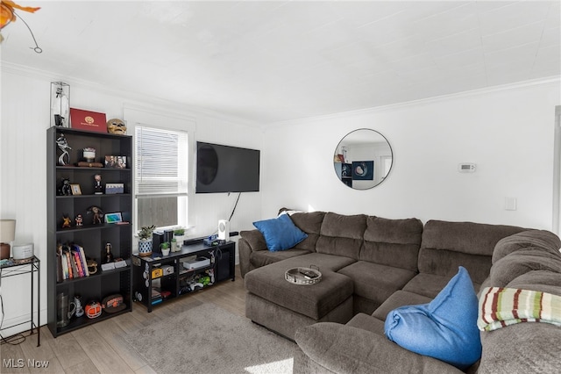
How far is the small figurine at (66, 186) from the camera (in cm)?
265.4
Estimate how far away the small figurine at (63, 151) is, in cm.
264.1
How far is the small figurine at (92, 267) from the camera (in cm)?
278.7
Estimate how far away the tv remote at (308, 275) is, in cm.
260.5
